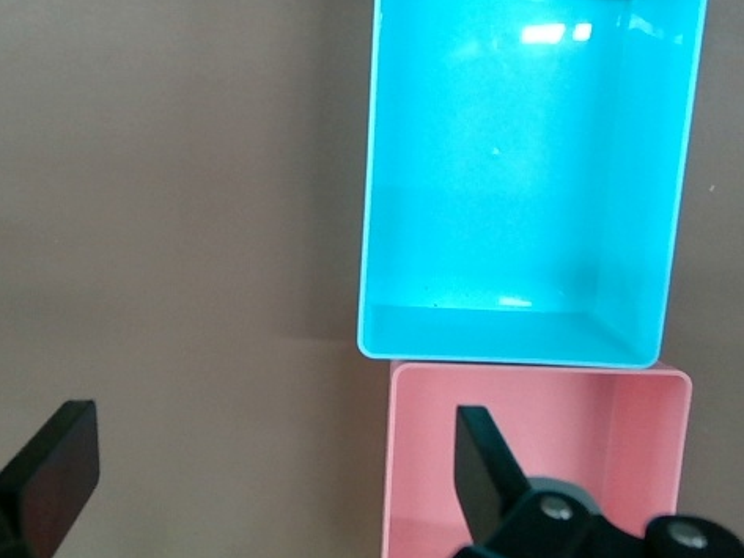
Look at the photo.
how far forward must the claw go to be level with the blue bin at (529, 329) about 371 millimetres
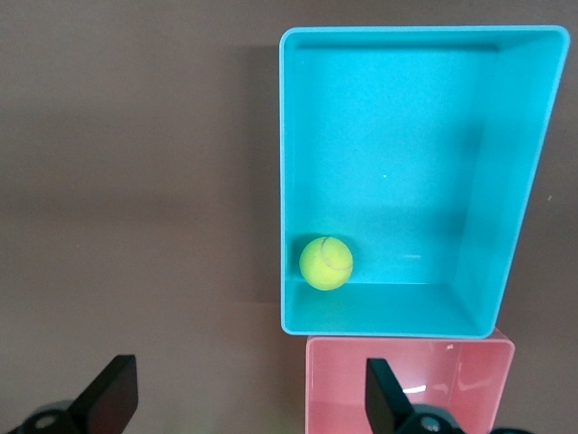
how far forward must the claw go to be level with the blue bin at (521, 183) about 226 millimetres
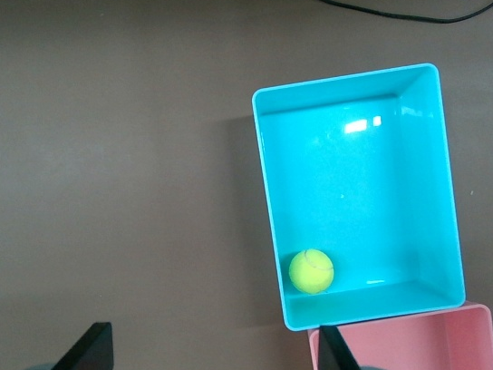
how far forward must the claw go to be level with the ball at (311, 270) about 335 millimetres
